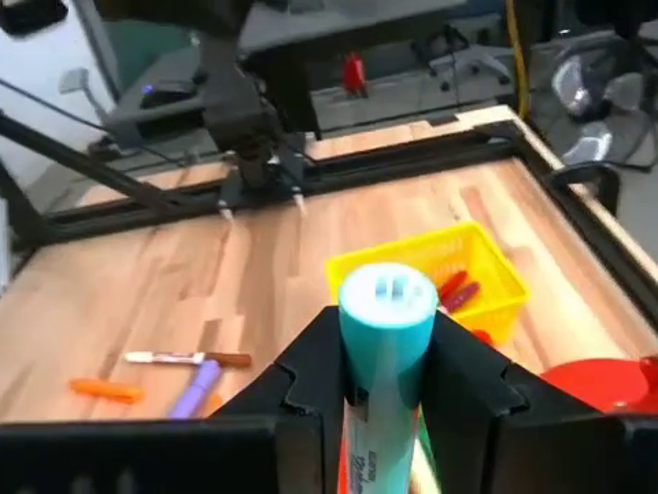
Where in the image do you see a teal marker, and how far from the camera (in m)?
(384, 330), 0.078 m

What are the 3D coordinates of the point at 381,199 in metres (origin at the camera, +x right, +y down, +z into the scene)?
(0.072, -0.064, 0.601)

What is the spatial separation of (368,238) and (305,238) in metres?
0.083

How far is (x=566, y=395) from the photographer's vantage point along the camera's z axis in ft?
0.203

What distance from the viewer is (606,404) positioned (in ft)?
0.945

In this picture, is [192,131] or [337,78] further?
[337,78]

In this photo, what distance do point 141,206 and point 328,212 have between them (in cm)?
30.7

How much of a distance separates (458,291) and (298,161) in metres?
0.346

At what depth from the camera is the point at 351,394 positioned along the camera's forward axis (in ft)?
0.301

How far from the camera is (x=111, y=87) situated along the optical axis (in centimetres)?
238.4

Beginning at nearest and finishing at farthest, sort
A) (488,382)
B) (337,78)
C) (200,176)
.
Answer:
1. (488,382)
2. (200,176)
3. (337,78)

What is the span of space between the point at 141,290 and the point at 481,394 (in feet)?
1.800

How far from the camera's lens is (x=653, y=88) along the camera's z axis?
5.874 feet

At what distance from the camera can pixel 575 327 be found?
37.2 cm

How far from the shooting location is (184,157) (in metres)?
0.876

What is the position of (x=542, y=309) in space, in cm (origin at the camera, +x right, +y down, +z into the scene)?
(19.4, 5.7, 39.6)

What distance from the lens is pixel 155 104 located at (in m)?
0.969

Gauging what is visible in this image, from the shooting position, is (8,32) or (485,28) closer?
(8,32)
